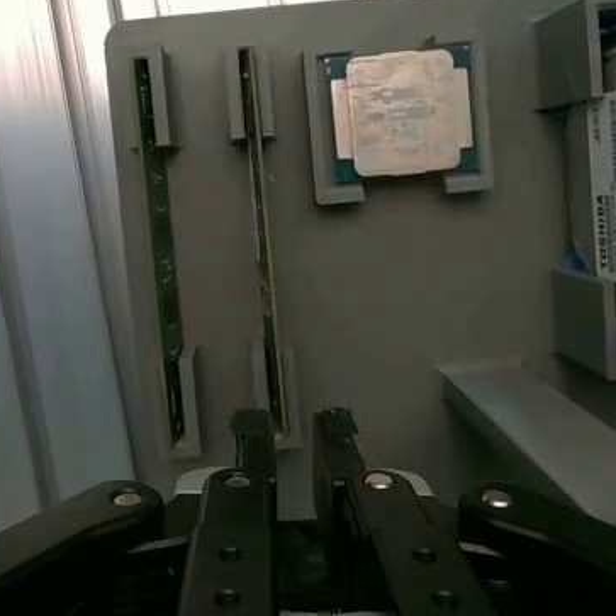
If the camera swivels sideways, in which direction, left or right, does the square silver CPU get centred before it is lost?

right

Pushing it away from the image centre, which direction does the square silver CPU go: right or left?

right

